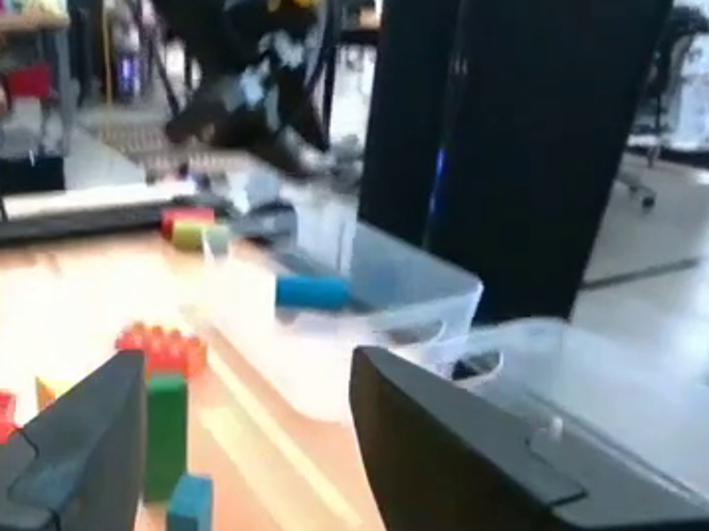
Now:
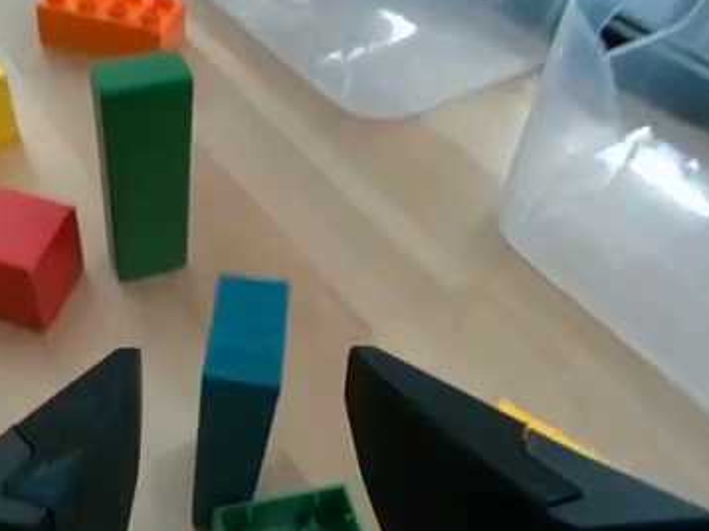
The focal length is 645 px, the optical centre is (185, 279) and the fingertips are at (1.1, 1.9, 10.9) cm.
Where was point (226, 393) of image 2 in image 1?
[178, 522]
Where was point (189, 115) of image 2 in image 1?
[186, 403]
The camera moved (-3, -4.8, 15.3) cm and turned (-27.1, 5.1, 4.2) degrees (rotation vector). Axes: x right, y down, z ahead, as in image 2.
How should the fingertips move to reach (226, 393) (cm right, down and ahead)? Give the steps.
Match in image 1: (178, 522)
Lens distortion: small
Corrected for the turn = (178, 522) rotated by (27.1, -5.1, -4.2) degrees = (127, 208)
Parallax in y = 208 - 393 = -185 px
Pixels from centre = 208 - 279 = -71 px
Depth = (focal length × move down - pixels from centre × move ahead) / parallax = (645 × (-4.8) - (-71) × 15.3) / (-185) = (-3096 - (-1086.3)) / (-185) = -2009.7 / (-185) = 10.9 cm
Right of the camera = (x - centre x) × depth / focal length = (226 - 185) × 10.9 / 645 = 0.7 cm
Down from the camera = (y - centre y) × depth / focal length = (393 - 279) × 10.9 / 645 = 1.9 cm
Offset = (right, down, depth) - fingertips = (0.7, 1.9, 10.9) - (1.1, 1.9, 10.9) = (-0.4, 0.0, 0.0) cm
If I closed now, would that point be between the fingertips? yes
